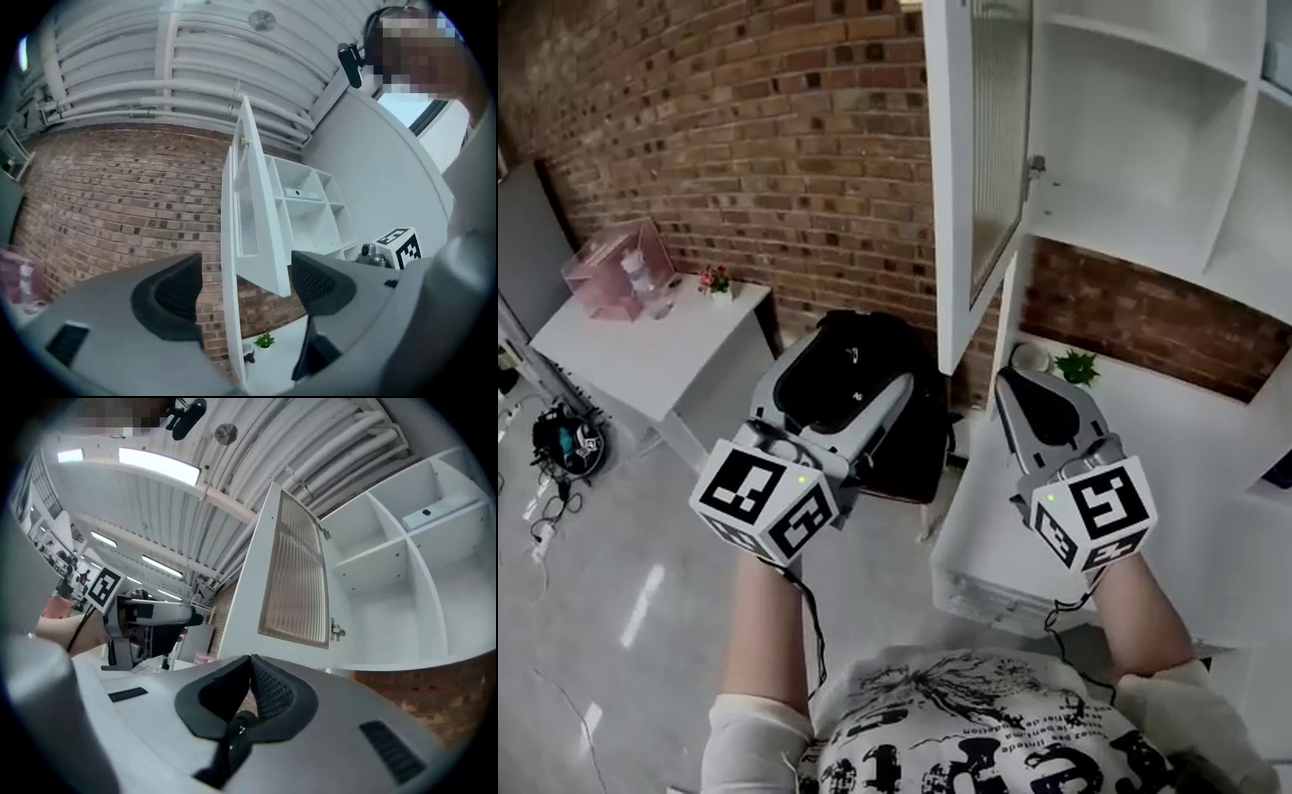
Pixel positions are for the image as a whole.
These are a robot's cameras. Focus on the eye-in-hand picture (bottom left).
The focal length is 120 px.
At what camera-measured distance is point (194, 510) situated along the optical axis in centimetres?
163.1

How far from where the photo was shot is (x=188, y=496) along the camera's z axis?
4.537ft

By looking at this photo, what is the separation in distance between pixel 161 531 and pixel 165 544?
0.488 metres

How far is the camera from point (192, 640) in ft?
7.426

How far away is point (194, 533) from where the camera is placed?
208.5 centimetres

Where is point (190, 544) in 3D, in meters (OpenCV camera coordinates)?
(-1.364, -1.194, 2.431)

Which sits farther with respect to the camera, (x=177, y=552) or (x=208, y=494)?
(x=177, y=552)

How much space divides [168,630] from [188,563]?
3.349m

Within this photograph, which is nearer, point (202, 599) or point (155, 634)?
point (155, 634)

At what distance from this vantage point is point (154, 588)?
3.788m

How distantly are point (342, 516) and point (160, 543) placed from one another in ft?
12.326

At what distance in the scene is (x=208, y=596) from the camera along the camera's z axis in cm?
400.9

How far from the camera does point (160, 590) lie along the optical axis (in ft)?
12.748

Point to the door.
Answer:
(290, 583)

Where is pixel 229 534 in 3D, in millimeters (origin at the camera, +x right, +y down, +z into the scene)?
(-362, -1129, 1964)

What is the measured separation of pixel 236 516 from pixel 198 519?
2.833 ft

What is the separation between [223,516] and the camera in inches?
65.54

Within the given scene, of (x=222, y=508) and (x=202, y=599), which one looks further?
(x=202, y=599)
